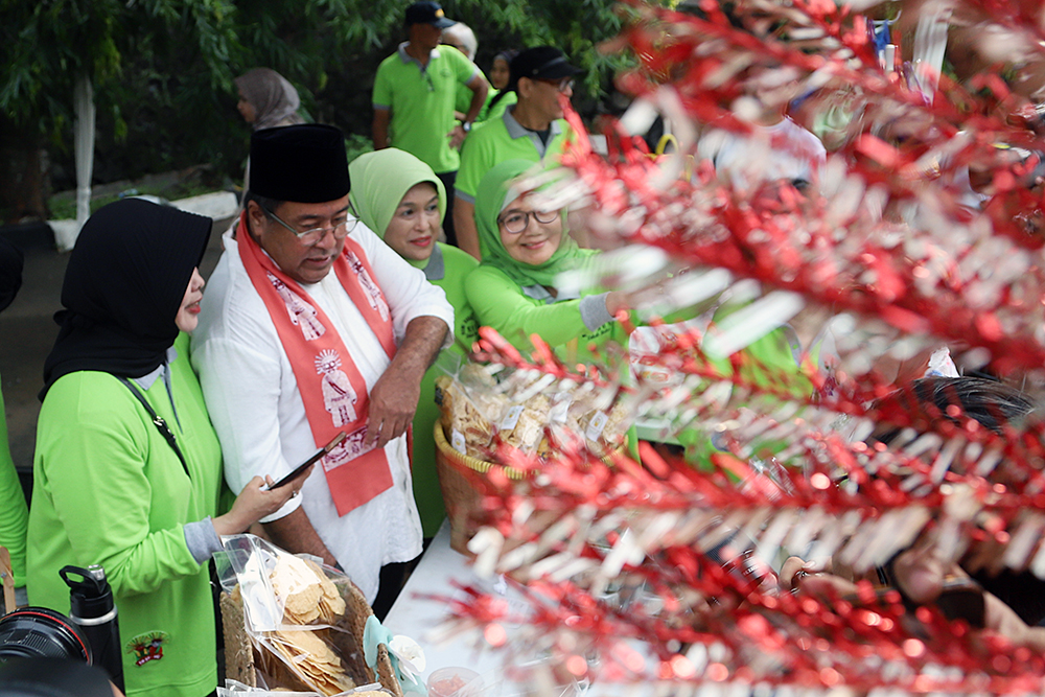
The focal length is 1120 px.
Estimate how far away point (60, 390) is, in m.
2.009
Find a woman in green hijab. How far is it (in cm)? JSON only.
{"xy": [445, 266], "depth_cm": 292.0}
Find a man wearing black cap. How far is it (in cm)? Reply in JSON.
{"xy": [318, 354], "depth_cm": 231.7}
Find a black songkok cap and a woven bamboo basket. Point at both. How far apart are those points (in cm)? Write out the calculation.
Black songkok cap: pixel (299, 163), depth ≈ 227.0 cm
Woven bamboo basket: pixel (462, 488), depth ≈ 238.2 cm
Difference in the image plane ≈ 74.7 cm
Depth difference = 238.2 - 227.0 = 11.2 cm
Distance = sqrt(difference in the image plane^2 + depth difference^2) = sqrt(74.7^2 + 11.2^2) = 75.5 cm
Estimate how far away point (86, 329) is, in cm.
208.2
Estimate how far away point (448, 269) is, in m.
2.920
